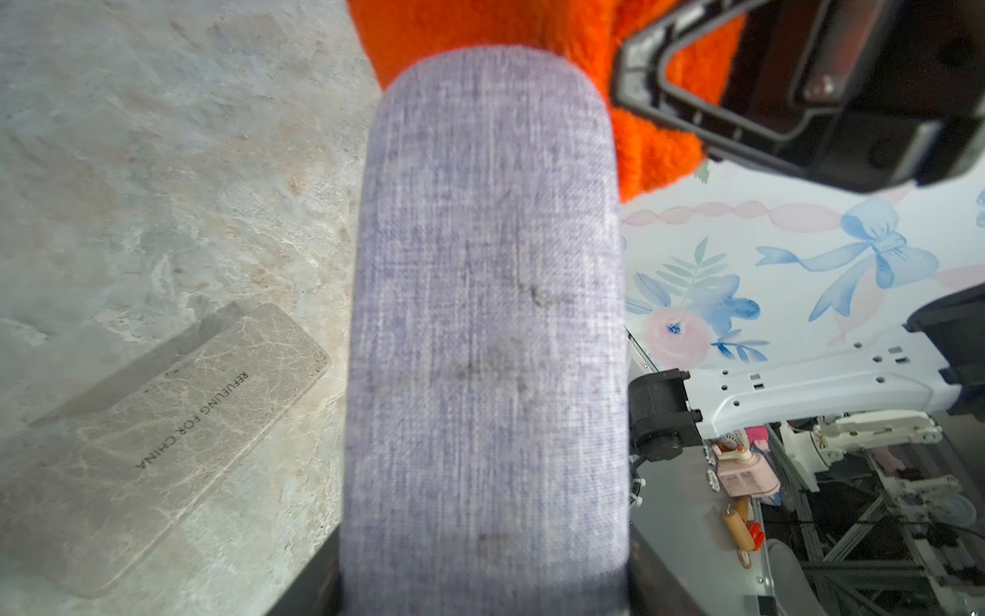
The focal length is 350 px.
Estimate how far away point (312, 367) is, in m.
0.257
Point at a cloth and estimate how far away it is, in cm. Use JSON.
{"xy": [487, 518], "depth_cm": 6.1}
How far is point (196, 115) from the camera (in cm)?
31.9
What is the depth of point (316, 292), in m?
0.320
